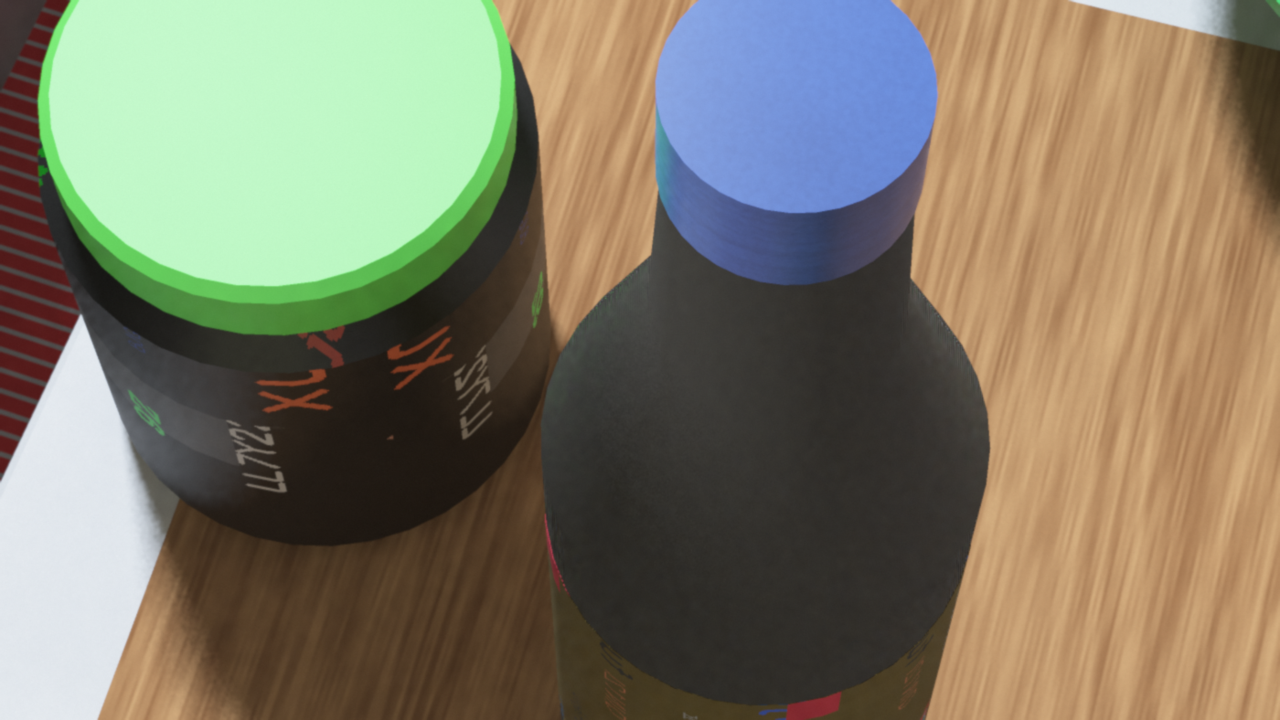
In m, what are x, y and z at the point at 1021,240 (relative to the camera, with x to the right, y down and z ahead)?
(0.071, -0.022, 0.583)

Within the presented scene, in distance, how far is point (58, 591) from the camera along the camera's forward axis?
21.82 inches

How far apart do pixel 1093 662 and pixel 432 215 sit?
0.504 ft

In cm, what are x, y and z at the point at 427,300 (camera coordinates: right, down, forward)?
(-3.3, -0.9, 48.6)

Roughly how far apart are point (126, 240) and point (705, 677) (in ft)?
0.389

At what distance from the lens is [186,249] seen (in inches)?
18.54

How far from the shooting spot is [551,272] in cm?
58.0

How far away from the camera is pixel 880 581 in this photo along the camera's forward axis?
1.312 ft

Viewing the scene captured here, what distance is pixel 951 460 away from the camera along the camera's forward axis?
400mm

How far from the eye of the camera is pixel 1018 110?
0.595 meters

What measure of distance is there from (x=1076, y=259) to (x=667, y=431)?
0.216m

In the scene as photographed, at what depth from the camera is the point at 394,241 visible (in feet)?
1.547

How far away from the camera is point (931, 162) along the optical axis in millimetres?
590

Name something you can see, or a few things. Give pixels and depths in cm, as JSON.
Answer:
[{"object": "bottle", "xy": [768, 395], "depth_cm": 36.6}]

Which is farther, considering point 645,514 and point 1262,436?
point 1262,436

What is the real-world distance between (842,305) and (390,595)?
0.220m

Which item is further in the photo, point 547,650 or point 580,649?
point 547,650

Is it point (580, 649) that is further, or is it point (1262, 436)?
point (1262, 436)
